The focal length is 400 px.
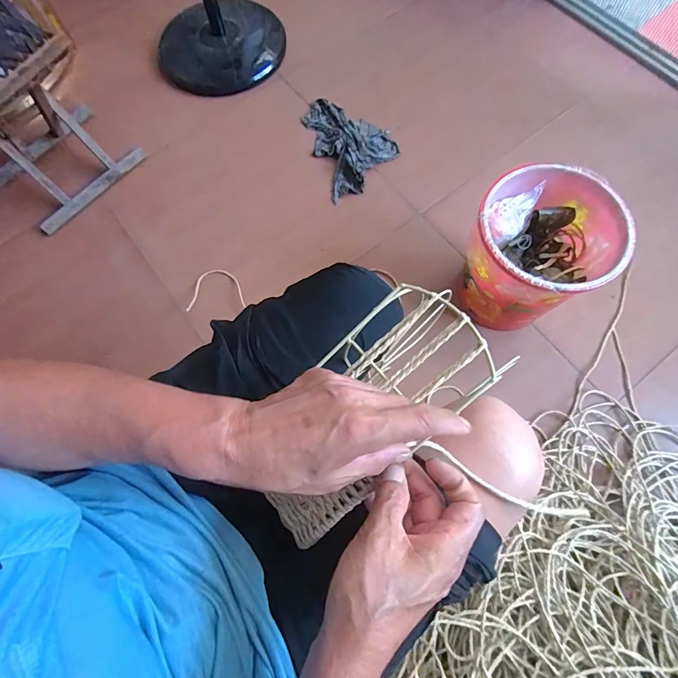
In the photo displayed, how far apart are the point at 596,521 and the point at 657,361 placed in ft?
1.283

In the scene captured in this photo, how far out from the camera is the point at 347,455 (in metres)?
0.261

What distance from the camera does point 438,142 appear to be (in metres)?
1.041

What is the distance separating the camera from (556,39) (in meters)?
1.131

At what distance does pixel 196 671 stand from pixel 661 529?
79.0 centimetres

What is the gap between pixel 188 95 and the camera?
3.590 feet

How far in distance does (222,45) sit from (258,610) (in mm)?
1335

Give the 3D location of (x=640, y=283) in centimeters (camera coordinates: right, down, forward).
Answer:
(69.3, -12.8, 91.5)

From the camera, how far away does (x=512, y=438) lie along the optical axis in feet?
1.174

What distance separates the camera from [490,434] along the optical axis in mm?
357

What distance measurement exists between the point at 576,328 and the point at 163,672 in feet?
2.940

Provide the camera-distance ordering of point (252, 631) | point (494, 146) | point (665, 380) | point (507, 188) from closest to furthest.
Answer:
1. point (252, 631)
2. point (507, 188)
3. point (665, 380)
4. point (494, 146)

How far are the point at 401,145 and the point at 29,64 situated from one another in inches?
30.98

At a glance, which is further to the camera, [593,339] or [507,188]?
[593,339]

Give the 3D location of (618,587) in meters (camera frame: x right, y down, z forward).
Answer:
(0.451, 0.400, 0.641)

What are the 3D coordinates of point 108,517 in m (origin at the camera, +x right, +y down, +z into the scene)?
(-0.191, 0.147, 0.329)

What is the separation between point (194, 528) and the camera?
344 millimetres

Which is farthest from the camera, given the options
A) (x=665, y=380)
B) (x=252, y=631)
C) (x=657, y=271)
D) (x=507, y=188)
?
(x=657, y=271)

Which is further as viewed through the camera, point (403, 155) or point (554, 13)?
point (554, 13)

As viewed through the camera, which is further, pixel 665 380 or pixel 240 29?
pixel 240 29

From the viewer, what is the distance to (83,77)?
1.178 m

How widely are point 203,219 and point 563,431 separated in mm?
934

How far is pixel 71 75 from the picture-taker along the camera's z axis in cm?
113.3
